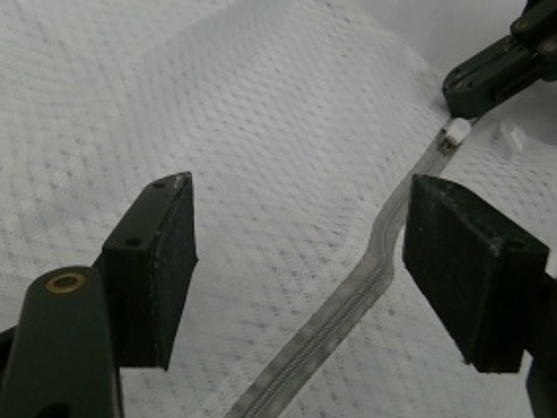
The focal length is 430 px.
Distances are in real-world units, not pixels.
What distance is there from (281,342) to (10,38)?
0.163 m

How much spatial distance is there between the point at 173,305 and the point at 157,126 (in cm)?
10.7

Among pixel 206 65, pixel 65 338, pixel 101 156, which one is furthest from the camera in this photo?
pixel 206 65

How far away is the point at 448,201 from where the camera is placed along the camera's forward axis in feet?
0.293

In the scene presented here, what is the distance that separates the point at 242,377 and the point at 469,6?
0.903 ft

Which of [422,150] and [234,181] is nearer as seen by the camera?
[234,181]

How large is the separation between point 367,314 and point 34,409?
139mm

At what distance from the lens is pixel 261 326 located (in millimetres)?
154

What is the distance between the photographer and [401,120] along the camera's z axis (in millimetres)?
220

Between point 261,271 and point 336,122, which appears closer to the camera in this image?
point 261,271

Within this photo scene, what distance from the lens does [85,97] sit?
0.551 ft

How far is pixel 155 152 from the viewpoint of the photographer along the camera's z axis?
6.63 inches

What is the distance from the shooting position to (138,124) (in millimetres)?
171

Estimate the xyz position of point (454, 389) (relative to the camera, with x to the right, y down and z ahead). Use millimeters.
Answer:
(68, 70, 169)

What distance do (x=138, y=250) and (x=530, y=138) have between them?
0.237m

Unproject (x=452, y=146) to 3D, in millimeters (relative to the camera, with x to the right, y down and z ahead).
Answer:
(89, -33, 223)

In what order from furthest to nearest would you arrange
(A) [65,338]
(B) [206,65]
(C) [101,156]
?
1. (B) [206,65]
2. (C) [101,156]
3. (A) [65,338]

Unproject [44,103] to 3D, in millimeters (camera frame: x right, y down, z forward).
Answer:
(-92, -42, 162)

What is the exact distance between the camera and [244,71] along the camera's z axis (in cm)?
20.0

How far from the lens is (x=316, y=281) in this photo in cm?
16.8

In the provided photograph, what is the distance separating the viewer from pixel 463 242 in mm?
82

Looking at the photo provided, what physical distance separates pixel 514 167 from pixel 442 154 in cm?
4.3
